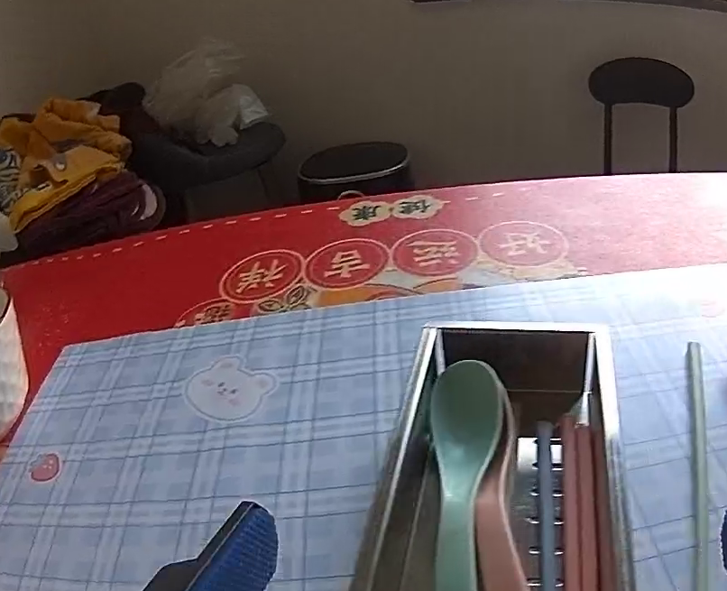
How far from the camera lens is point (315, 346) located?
36.2 centimetres

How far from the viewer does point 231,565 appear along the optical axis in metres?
0.09

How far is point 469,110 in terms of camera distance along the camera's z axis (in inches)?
47.04

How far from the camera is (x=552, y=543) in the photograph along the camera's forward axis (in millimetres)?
205

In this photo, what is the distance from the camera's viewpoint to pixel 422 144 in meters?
1.24

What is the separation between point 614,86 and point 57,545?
1.25m

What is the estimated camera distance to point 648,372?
0.29 meters

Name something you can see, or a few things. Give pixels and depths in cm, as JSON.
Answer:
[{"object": "metal tray", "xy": [370, 575], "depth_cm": 17.4}]

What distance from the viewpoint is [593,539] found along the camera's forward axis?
19.9 cm

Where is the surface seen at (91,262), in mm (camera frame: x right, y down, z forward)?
(-305, -42, 565)

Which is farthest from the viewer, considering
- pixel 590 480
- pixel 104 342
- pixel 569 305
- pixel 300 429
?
pixel 104 342

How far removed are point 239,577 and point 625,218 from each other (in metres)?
0.47

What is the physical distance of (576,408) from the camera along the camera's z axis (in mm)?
271

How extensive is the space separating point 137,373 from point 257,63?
37.96 inches

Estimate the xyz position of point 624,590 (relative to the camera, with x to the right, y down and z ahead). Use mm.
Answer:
(80, 96, 146)

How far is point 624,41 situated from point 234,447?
4.047 ft

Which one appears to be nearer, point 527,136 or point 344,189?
point 344,189

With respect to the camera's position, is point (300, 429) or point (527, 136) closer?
point (300, 429)
